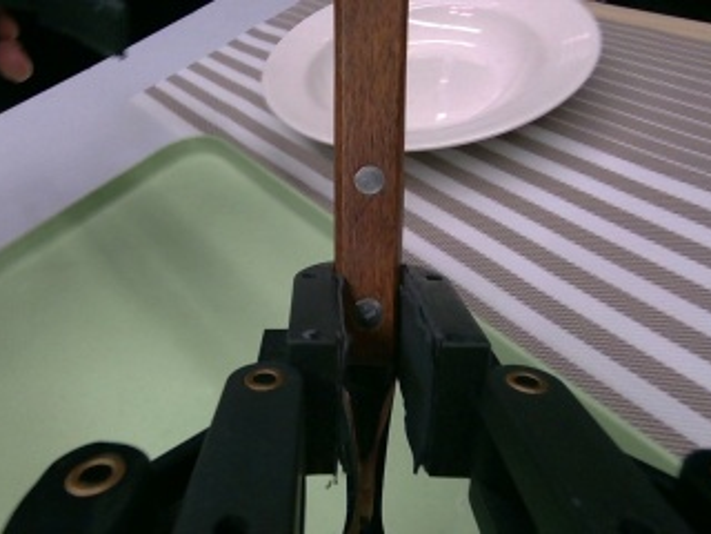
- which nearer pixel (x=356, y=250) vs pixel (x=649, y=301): Pixel (x=356, y=250)
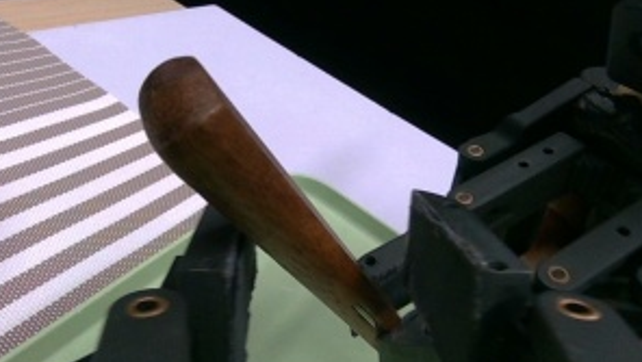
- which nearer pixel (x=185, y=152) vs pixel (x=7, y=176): Pixel (x=185, y=152)
